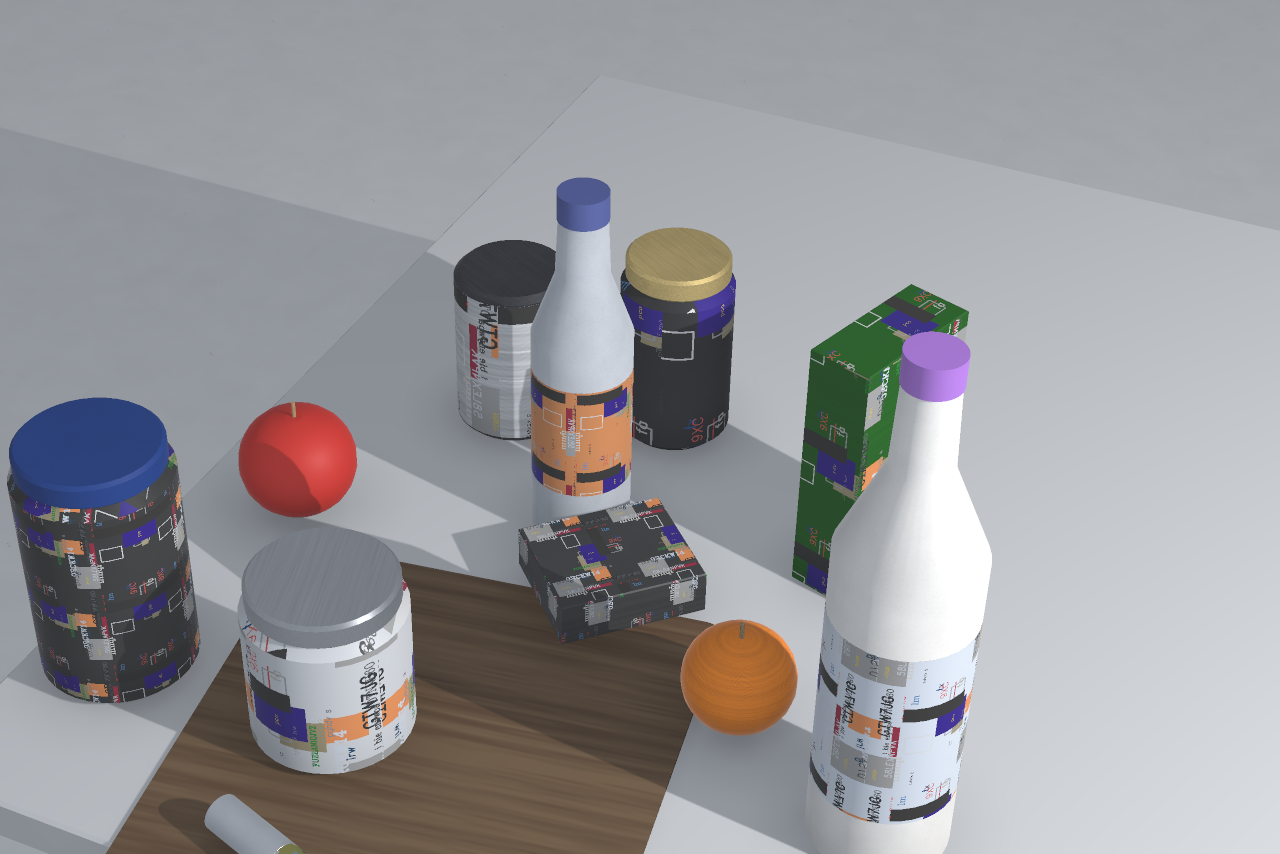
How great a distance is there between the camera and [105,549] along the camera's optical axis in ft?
3.717

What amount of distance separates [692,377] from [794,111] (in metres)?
1.815

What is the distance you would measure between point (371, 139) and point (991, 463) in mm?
1784

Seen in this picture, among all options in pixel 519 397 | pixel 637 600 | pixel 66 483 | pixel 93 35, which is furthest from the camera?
pixel 93 35

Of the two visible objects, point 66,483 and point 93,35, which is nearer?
point 66,483

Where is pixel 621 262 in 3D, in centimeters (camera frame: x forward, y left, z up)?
(157.6, 1.3, 11.8)

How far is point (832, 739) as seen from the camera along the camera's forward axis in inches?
42.46

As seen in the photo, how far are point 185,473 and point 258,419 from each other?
1.139 m

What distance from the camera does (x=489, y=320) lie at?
52.99 inches

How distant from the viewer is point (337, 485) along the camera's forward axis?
4.301 ft

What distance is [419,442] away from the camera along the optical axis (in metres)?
1.400

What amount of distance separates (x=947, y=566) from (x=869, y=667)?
0.221 feet

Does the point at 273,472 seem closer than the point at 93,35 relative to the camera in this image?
Yes

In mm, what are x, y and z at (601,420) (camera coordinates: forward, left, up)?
(1265, 22, 4)

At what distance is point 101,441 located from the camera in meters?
1.143

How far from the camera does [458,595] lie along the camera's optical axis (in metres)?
1.280

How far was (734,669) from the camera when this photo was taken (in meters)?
1.157
